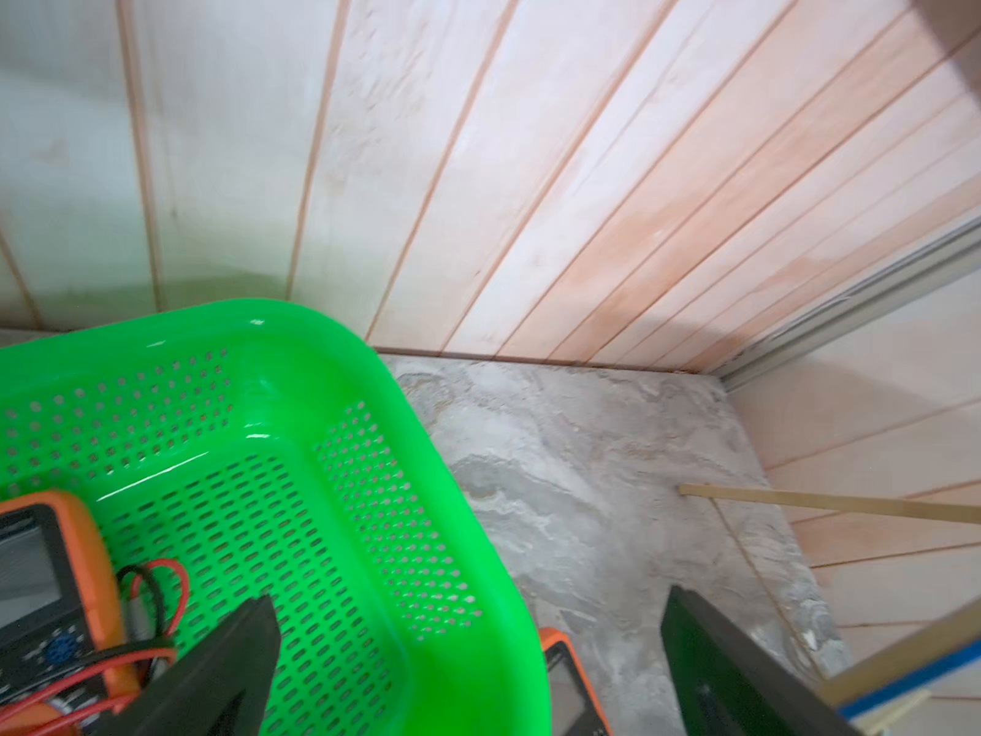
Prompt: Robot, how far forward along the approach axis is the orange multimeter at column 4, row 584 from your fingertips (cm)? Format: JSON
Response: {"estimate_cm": 5.0}

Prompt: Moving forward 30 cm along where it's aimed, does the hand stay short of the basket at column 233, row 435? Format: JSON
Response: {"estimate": false}

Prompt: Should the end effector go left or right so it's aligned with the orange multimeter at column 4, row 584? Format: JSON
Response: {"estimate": "left"}

